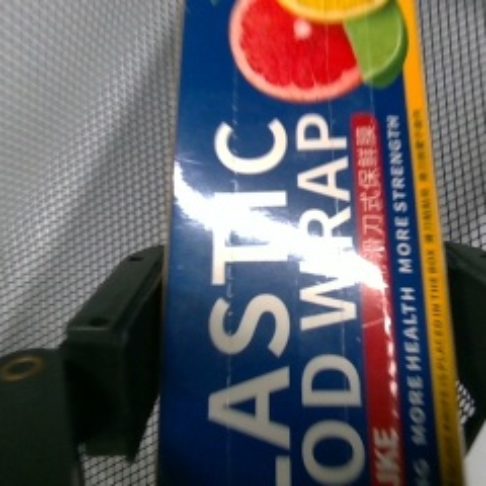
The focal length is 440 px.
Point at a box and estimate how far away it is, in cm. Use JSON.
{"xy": [308, 375], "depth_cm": 6.6}
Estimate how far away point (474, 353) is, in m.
0.08
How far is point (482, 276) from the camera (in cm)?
7.8
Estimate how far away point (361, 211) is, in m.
0.09
